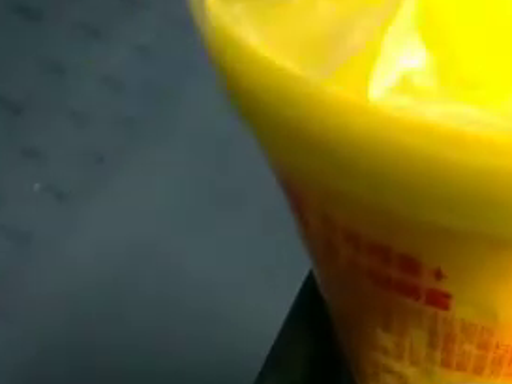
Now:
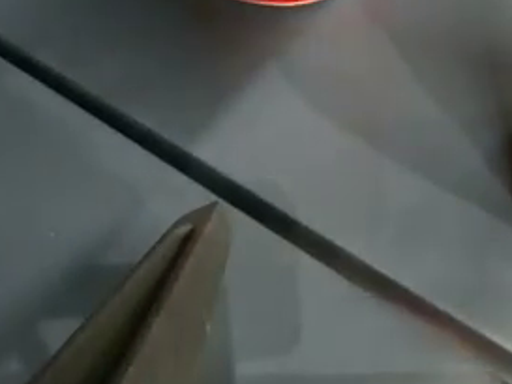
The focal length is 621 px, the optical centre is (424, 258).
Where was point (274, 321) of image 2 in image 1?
out of view
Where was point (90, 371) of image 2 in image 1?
on the gripper
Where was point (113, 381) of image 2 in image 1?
on the gripper
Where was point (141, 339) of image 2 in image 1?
on the gripper
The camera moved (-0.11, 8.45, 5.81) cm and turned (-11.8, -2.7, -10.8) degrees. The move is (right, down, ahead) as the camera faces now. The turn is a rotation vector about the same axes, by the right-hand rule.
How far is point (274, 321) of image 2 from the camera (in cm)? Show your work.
Match in image 1: out of view, so can't triangulate
Estimated depth ≈ 15.3 cm
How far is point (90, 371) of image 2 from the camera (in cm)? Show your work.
Match in image 1: it moves with the camera, so can't triangulate
Estimated depth ≈ 8.4 cm
